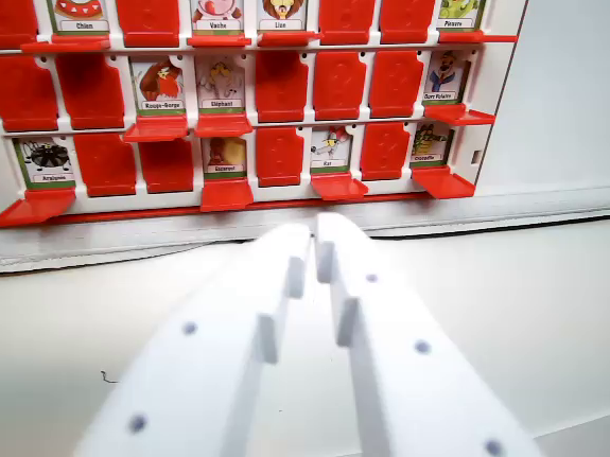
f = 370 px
1. If x runs from the photo's left edge rightward, is the eighth's x minus the animal card located at (331,146)'s x positive?
Yes.
2. If image x increased to the left instead, would the x of the animal card located at (331,146) minus the x of the eighth be positive or negative?
Positive.
